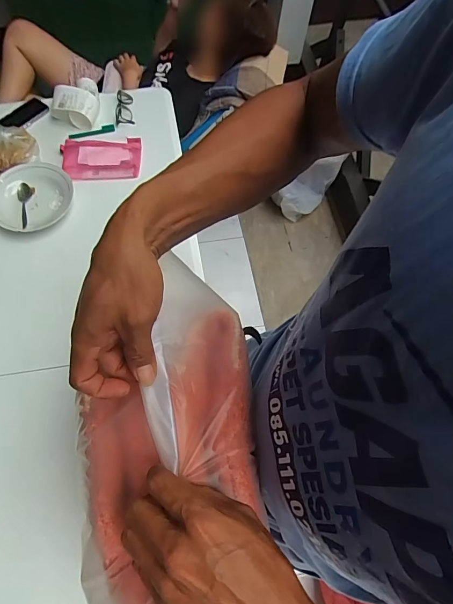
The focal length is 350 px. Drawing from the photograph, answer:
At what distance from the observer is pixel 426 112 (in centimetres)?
24.9

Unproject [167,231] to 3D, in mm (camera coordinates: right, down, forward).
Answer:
(-55, -61, 324)

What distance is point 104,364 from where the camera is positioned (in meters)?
0.313

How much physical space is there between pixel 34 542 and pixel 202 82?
1.557 metres

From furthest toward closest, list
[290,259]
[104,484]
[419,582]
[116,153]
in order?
[290,259]
[116,153]
[104,484]
[419,582]

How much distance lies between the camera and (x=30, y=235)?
934 mm

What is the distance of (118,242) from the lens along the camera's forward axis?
27.8 centimetres

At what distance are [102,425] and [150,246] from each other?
180 millimetres

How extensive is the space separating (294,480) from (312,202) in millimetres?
1802

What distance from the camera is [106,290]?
268mm

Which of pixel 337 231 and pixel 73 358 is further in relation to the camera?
pixel 337 231

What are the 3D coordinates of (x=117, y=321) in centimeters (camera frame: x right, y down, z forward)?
(-8.8, 1.6, 27.4)

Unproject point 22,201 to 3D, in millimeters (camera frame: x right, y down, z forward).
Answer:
(-558, -267, 957)

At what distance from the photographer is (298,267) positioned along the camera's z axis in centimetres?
186.1

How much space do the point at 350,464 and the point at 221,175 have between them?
27.1 cm

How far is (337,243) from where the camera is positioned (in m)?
1.957

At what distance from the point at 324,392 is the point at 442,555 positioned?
11.6 cm

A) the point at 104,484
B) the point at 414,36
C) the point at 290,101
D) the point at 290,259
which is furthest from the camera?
the point at 290,259

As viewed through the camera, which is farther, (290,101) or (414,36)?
(290,101)

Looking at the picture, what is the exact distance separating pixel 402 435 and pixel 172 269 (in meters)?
0.260

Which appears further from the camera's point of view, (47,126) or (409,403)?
(47,126)

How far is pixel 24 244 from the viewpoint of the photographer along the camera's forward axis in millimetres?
932

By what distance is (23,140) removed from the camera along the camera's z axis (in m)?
1.022
